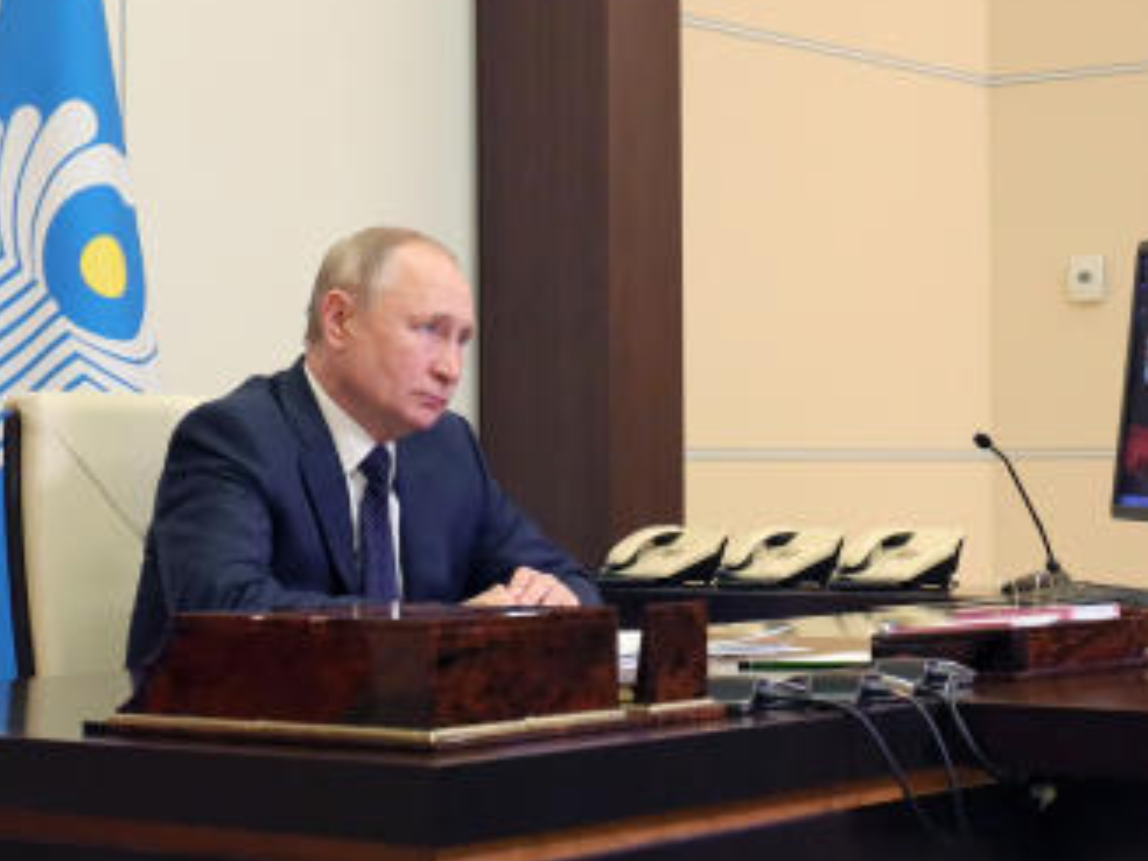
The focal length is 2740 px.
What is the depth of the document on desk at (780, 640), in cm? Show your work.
Edge pixels: (708, 652), (869, 636)
Physical size ≈ 15.1 cm
Apparent size = √((869 − 708)² + (652 − 636)²) = 162 px
Distance from the camera = focal length × physical size / apparent size = 2740 × 15.1 / 162 = 255.4 cm
